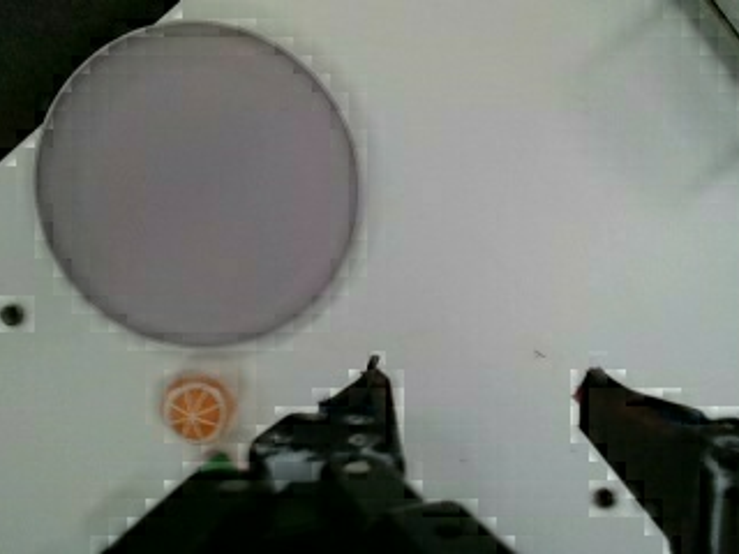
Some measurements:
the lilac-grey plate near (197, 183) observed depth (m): 0.541
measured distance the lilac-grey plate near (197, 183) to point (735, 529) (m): 0.478
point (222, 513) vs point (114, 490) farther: point (114, 490)
